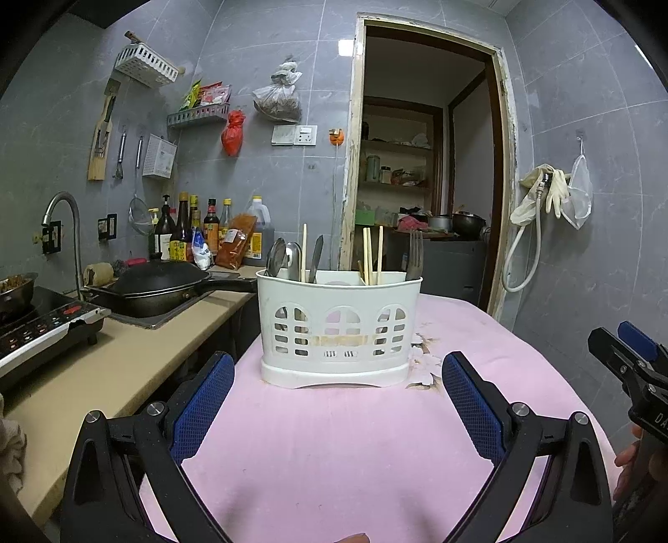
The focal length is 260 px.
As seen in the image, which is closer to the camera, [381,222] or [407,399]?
[407,399]

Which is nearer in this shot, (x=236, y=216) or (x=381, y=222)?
(x=236, y=216)

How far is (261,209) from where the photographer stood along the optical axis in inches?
34.06

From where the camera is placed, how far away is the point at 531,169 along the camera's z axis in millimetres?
828

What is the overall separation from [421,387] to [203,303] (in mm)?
454

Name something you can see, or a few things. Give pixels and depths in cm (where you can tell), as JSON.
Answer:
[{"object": "pink tablecloth", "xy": [334, 439], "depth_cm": 20.0}, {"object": "white slotted utensil caddy", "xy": [337, 334], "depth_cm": 26.4}, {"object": "black pan", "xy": [158, 286], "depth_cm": 47.0}, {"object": "knife", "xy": [316, 259], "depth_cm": 31.5}, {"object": "induction cooker", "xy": [37, 330]}, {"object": "tan counter", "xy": [104, 368]}]

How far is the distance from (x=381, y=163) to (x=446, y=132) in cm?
67.5

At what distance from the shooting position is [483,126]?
124.3 cm

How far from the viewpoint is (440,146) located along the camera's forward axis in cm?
190.4

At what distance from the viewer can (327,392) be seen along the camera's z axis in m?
0.27

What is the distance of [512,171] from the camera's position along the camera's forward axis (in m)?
0.86

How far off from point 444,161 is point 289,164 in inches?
64.59

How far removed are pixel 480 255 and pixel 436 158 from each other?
43.69 inches

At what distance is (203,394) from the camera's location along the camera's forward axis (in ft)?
0.26

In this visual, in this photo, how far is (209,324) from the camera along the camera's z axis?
1.342 feet

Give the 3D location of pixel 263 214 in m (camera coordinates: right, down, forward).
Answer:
(-0.258, -0.240, 0.866)

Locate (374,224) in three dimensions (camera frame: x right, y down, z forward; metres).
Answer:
(0.332, -0.487, 2.124)

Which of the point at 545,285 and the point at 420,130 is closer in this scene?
the point at 545,285
